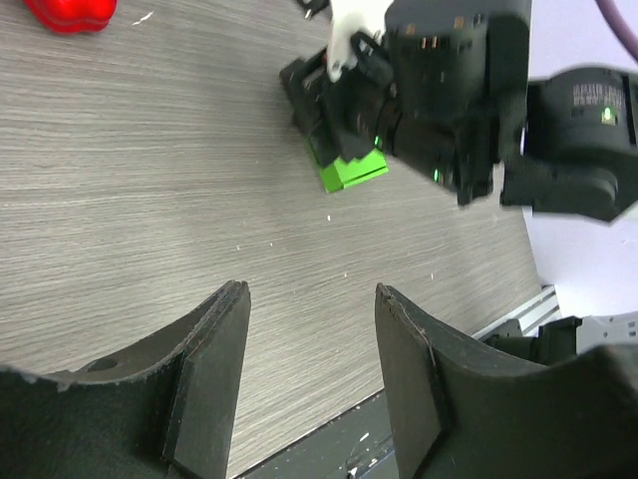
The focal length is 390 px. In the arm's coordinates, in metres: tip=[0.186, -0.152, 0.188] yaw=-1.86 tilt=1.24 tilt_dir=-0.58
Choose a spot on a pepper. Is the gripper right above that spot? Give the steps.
Pepper: at (67, 17)
Spot straight below the gripper: (155, 316)
Offset right in the image ≈ -0.086 m
Offset up in the image ≈ 0.181 m
Image right, in the arm's axes = (cos(yaw), sin(yaw)) = (cos(-1.86), sin(-1.86)) = (-0.285, -0.958)
Image up, in the arm's axes = (-sin(yaw), cos(yaw)) = (0.958, -0.285)
Move = offset right × image right + offset up × image up = -0.086 × (-0.285, -0.958) + 0.181 × (0.958, -0.285) = (0.198, 0.031) m
Goal = tip + move = (0.186, -0.152) + (0.198, 0.031) = (0.384, -0.121) m
Length of the move = √(0.198² + 0.031²) = 0.200 m
Lined up (within 0.02 m)? 0.200 ≥ 0.02, so no
